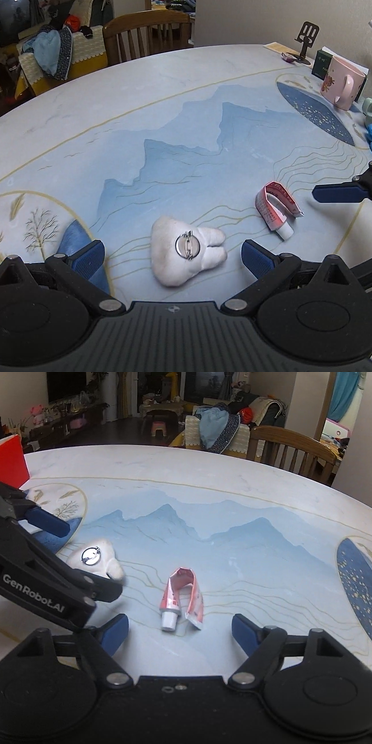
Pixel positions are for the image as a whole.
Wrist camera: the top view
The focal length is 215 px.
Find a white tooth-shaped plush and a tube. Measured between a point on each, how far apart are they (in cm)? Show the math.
White tooth-shaped plush: at (187, 251), depth ≈ 14.3 cm
Tube: at (269, 210), depth ≈ 16.8 cm
Difference in the image plane ≈ 7.6 cm
Depth difference = 16.8 − 14.3 = 2.5 cm
Straight-line distance = √(difference in the image plane² + depth difference²) = √(7.6² + 2.5²) = 8.0 cm
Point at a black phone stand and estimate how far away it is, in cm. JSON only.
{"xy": [305, 40], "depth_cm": 41.6}
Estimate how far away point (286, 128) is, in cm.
26.3
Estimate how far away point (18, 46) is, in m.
1.425
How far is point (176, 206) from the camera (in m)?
0.193
